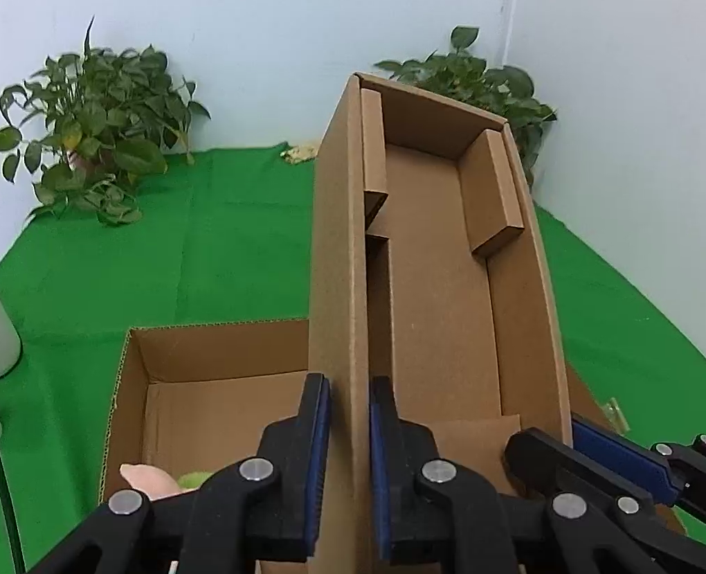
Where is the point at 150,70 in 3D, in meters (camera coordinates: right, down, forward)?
(-0.504, -0.538, 0.885)

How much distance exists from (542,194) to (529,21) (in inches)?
19.58

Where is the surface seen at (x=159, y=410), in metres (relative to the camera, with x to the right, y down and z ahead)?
(-0.194, 0.126, 0.389)

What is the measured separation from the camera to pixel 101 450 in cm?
34.1

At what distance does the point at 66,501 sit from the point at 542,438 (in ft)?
1.262

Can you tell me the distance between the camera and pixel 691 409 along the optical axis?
0.464m

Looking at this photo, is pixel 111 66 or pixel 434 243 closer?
pixel 434 243

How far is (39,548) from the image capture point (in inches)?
9.53

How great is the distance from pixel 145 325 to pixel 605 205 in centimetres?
90.7

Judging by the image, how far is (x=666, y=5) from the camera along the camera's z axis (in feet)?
1.721

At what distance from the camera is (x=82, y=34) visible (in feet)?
2.770

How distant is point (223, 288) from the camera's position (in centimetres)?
59.2

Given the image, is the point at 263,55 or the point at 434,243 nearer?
the point at 434,243

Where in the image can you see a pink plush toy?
[149,481]

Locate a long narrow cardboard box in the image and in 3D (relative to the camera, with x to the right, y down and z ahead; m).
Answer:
[436,280], at (0.033, -0.002, 0.170)

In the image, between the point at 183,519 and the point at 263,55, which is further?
the point at 263,55

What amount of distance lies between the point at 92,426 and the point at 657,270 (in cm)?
93.9

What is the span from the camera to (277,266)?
0.653m

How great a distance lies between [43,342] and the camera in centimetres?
44.3

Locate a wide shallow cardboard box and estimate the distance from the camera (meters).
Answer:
(207,405), 0.410 meters
